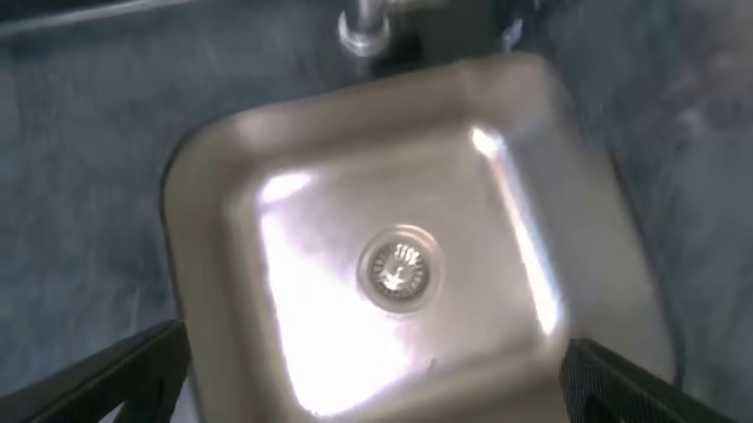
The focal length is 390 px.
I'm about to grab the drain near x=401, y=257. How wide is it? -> Roughly 0.107 meters
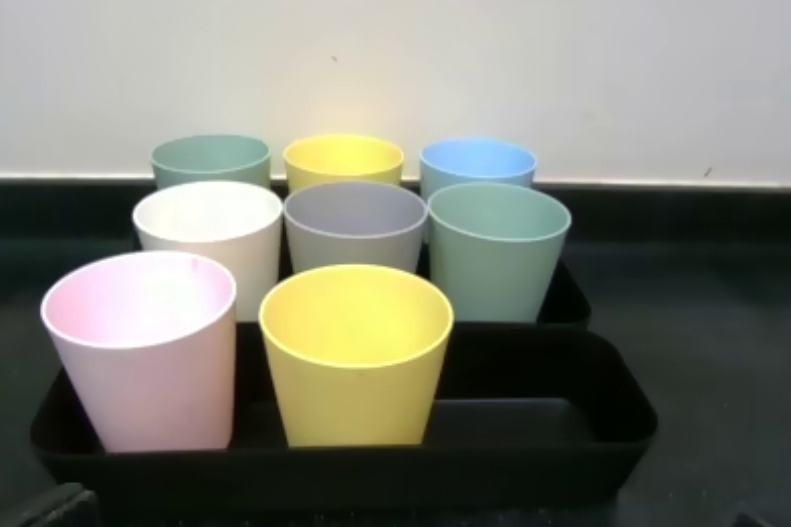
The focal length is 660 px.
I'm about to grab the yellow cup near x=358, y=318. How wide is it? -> Roughly 0.065 meters
